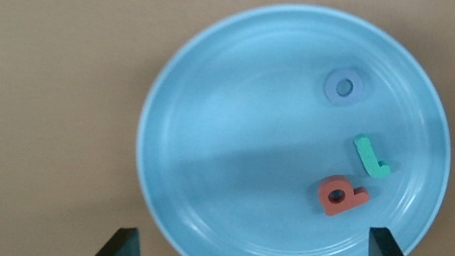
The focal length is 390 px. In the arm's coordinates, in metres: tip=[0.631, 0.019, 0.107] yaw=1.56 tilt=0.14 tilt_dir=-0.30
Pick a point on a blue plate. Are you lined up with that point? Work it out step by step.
Blue plate: at (255, 113)
Spot straight below the gripper: (270, 145)
Offset right in the image ≈ -0.010 m
Offset up in the image ≈ 0.023 m
Image right, in the arm's axes = (cos(yaw), sin(yaw)) = (cos(1.56), sin(1.56)) = (0.011, 1.000)
Image up, in the arm's axes = (-sin(yaw), cos(yaw)) = (-1.000, 0.011)
Move = offset right × image right + offset up × image up = -0.010 × (0.011, 1.000) + 0.023 × (-1.000, 0.011) = (-0.023, -0.010) m
Target = tip + move = (0.631, 0.019) + (-0.023, -0.010) = (0.608, 0.009) m
Length of the move = √((-0.023)² + (-0.010)²) = 0.025 m
Lined up (within 0.02 m)? 0.025 ≥ 0.02, so no
